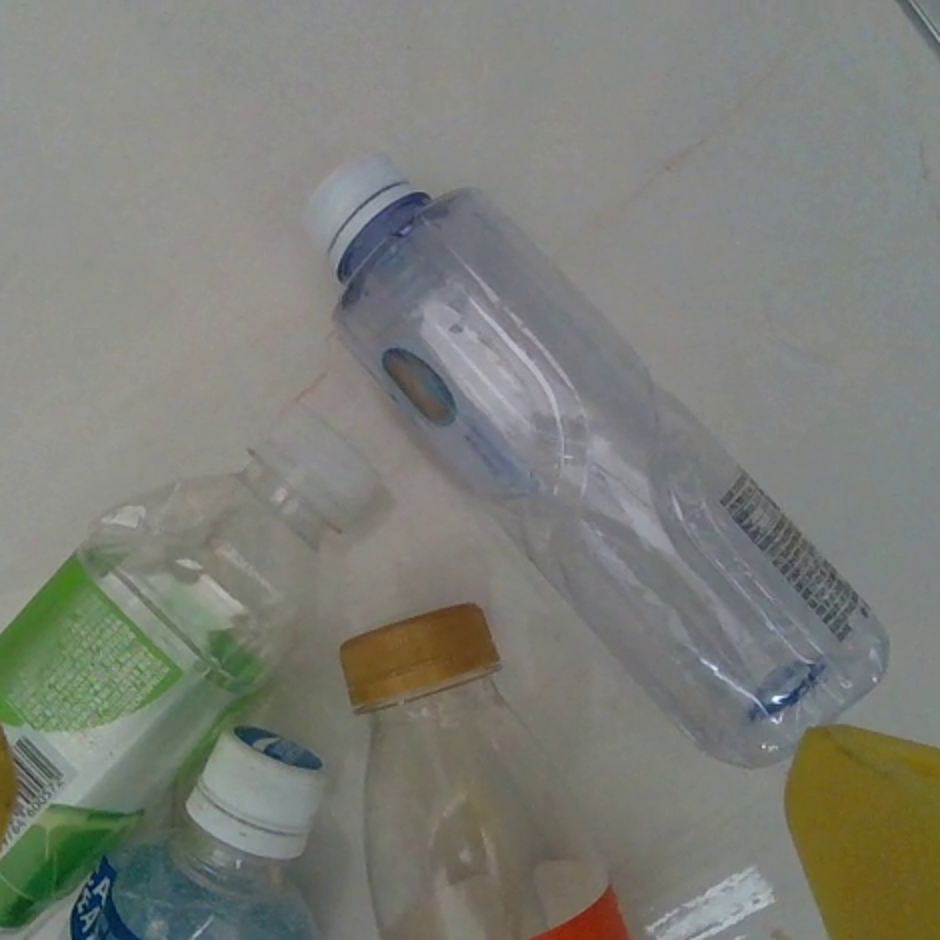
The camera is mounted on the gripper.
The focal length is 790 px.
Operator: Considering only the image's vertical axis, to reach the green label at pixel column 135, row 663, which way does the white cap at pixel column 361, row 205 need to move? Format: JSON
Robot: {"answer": "down"}
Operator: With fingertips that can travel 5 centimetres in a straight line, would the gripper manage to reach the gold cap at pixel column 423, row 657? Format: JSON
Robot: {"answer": false}
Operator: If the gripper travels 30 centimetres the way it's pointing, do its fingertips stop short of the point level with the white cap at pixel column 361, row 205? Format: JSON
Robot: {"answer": false}
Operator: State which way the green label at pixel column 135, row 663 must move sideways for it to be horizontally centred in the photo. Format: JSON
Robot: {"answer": "right"}
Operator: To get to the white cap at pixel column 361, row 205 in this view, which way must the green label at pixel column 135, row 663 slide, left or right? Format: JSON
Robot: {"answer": "right"}
